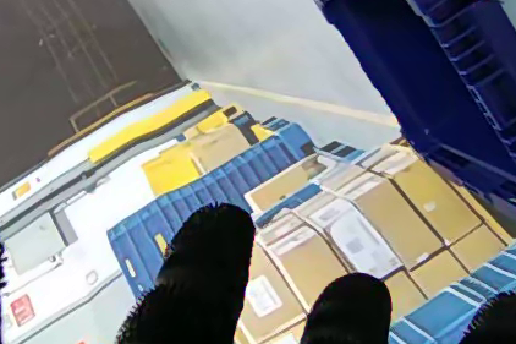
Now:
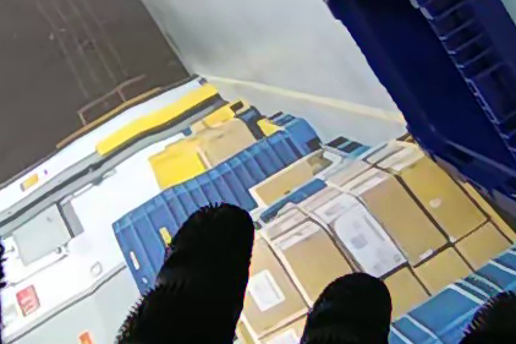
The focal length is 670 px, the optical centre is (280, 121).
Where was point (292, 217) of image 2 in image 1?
[288, 222]
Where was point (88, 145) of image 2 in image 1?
[80, 152]
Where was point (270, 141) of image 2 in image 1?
[264, 146]
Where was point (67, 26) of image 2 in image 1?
[57, 31]
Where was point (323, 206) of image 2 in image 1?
[318, 211]
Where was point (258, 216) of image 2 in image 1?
[255, 220]
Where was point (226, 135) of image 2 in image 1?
[220, 140]
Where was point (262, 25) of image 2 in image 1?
[254, 29]
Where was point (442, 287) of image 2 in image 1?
[438, 290]
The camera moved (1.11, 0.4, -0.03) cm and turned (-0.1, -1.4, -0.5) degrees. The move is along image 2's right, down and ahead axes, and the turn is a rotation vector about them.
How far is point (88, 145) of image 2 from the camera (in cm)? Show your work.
In image 1: (80, 152)
Lens distortion: small
With the camera's turn undone = (80, 152) rotated by (0.1, 1.4, 0.5) degrees = (97, 149)
Disparity in x = 97 - 88 = 9 px, too small to triangulate
Depth ≈ 73.0 cm
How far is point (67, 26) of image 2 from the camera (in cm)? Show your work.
In image 1: (57, 31)
Lens distortion: small
With the camera's turn undone = (57, 31) rotated by (0.1, 1.4, 0.5) degrees = (76, 29)
Disparity in x = 76 - 67 = 9 px, too small to triangulate
Depth ≈ 84.8 cm
